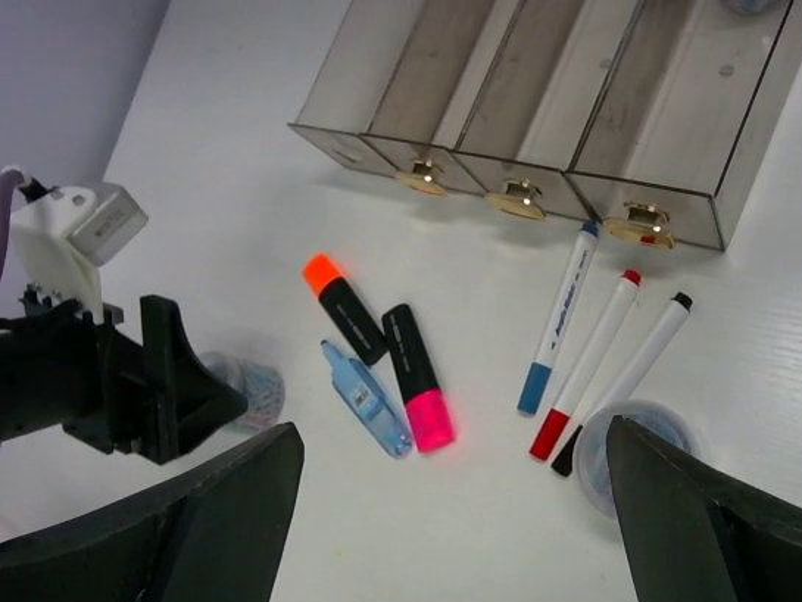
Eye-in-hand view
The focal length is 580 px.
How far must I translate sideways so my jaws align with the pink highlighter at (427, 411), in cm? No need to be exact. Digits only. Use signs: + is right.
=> -2
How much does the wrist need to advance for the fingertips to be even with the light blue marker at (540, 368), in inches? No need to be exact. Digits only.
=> 5
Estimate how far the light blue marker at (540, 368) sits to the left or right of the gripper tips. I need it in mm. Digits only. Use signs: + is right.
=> 46
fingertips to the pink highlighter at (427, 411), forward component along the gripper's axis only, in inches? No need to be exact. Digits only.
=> 5
